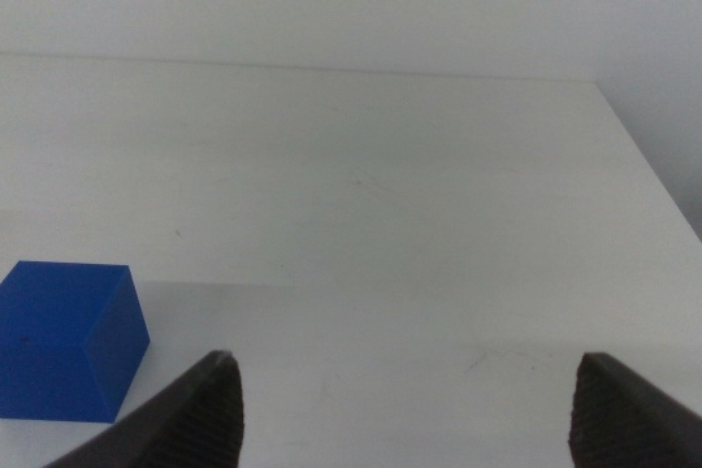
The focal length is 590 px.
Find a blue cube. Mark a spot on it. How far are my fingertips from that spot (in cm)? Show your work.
Where the fingertips would meet: at (412, 389), depth ~ 11.9 cm
Blue cube: at (55, 333), depth ~ 24.1 cm
Ahead = object depth - fingertip depth = 24.1 - 11.9 = 12.2 cm
Right of the fingertips ~ -13.9 cm
Down from the fingertips ~ 0.9 cm
Total distance = sqrt(ahead**2 + right**2 + down**2) = sqrt(12.2**2 + (-13.9)**2 + 0.9**2) = 18.5 cm
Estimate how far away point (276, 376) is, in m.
0.291
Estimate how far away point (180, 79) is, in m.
0.578
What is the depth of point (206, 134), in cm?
49.4
